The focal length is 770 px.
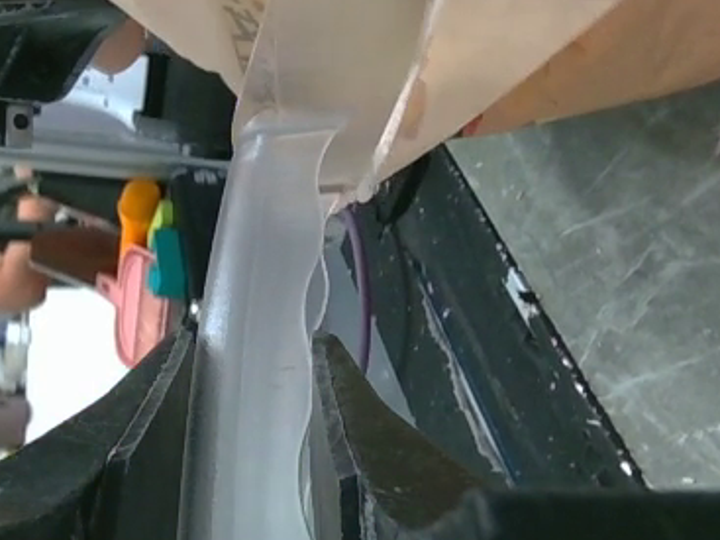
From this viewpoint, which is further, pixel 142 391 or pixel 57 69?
pixel 57 69

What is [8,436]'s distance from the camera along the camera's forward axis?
8.344 feet

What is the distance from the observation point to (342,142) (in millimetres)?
175

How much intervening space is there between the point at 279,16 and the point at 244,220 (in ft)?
0.157

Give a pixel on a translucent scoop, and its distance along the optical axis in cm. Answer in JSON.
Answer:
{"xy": [257, 354], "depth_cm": 14.1}

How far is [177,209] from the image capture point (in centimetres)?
78.9

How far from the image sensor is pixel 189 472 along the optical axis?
0.417 feet

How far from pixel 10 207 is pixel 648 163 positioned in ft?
4.247

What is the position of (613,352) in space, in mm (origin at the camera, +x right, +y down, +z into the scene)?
(100, 33, 319)

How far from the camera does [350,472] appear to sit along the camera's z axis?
0.269 ft

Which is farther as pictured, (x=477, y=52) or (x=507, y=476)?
(x=507, y=476)

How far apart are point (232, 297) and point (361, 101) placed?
5.8 cm

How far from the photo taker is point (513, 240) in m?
0.384

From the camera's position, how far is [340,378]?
0.116m

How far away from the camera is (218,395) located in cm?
13.6

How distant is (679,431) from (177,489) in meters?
0.224

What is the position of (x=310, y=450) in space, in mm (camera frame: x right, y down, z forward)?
(-8, 30, 130)

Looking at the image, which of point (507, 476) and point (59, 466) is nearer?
point (59, 466)
